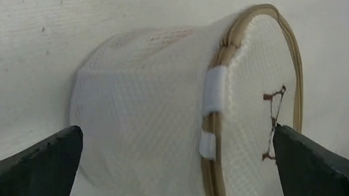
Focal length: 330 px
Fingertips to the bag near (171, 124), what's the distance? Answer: about 3.6 cm
